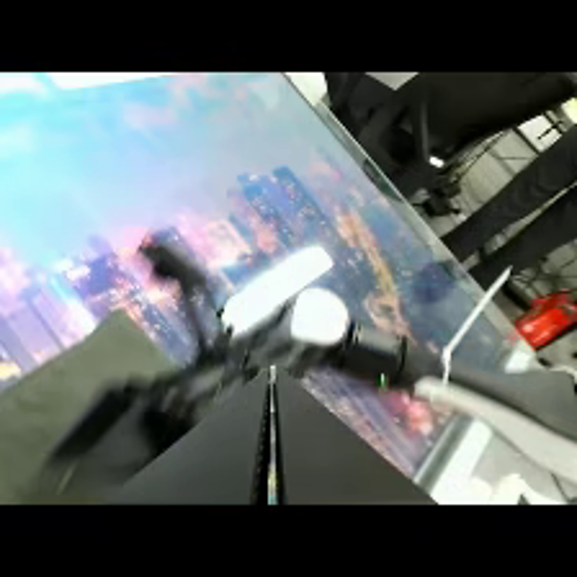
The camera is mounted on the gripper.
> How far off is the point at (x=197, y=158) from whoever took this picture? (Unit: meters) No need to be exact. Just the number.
0.92
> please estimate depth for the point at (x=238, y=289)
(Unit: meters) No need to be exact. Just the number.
0.82
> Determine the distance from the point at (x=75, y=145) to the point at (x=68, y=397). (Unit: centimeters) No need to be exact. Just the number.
35
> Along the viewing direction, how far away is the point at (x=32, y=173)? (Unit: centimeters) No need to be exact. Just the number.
72
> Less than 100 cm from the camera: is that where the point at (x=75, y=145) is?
Yes
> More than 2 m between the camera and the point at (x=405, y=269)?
No
